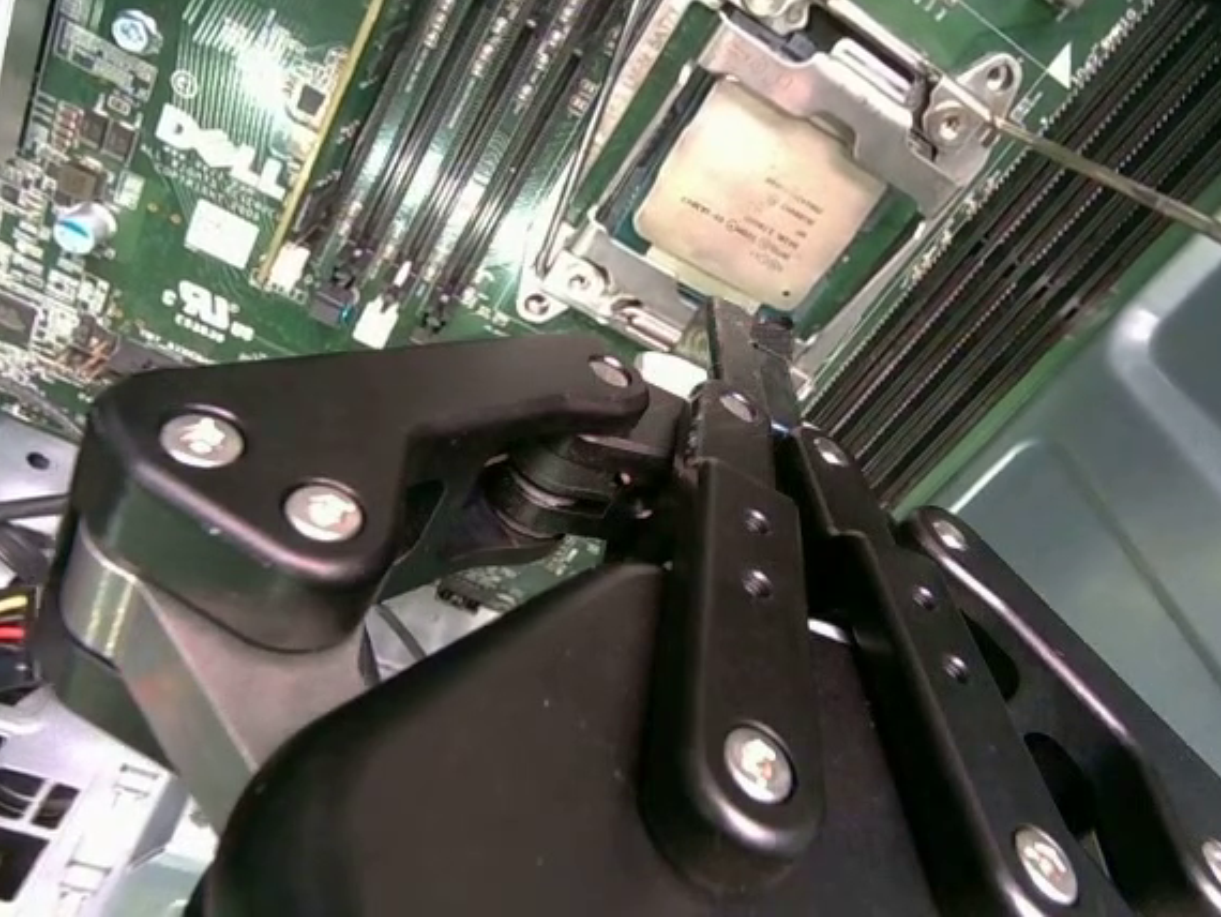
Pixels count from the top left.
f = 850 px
How wide is the cpu from the gripper's point of view?
A. 8.1 centimeters B. 15.3 centimeters C. 4.3 centimeters D. 28.9 centimeters
C
Depth estimate for the thin lever, please.
A. 7.3 centimeters B. 24.4 centimeters C. 13.4 centimeters
C
Not the pixel distance, the real one: how far is the cover at pixel (827, 80) from the thin lever at pixel (1129, 185)?
A. 5.9 centimeters B. 12.4 centimeters
A
